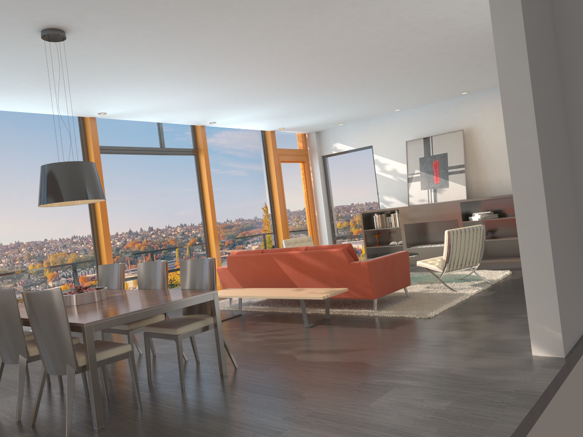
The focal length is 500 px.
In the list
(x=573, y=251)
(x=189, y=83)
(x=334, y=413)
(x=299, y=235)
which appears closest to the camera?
(x=334, y=413)

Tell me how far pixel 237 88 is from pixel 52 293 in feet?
15.1

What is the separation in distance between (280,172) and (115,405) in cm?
780

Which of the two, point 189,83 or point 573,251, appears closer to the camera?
point 573,251

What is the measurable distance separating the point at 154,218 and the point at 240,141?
2.72 meters

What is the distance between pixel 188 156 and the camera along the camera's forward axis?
9.48m

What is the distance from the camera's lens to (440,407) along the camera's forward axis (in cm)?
304

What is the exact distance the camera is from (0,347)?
388 centimetres

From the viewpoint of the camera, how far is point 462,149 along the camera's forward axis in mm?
9590

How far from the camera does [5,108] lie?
6.77 metres

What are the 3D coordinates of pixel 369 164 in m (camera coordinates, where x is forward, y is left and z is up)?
(11.22, -1.74, 1.10)

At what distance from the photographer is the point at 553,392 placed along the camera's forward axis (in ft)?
10.6

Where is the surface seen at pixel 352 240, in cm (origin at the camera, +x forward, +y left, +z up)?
(1166, -141, -61)

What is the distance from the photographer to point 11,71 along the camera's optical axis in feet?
17.7

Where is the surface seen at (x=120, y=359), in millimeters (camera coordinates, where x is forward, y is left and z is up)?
(3579, 1209, -1030)

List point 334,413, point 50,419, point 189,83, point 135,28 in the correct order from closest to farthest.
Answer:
point 334,413, point 50,419, point 135,28, point 189,83

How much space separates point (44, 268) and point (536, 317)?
21.1ft

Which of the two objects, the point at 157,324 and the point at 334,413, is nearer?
the point at 334,413

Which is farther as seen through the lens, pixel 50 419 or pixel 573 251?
pixel 573 251

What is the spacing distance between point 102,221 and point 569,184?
20.9ft

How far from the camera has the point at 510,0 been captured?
3.70 meters

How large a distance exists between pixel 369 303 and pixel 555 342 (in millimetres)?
2874

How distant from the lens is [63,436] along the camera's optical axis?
130 inches
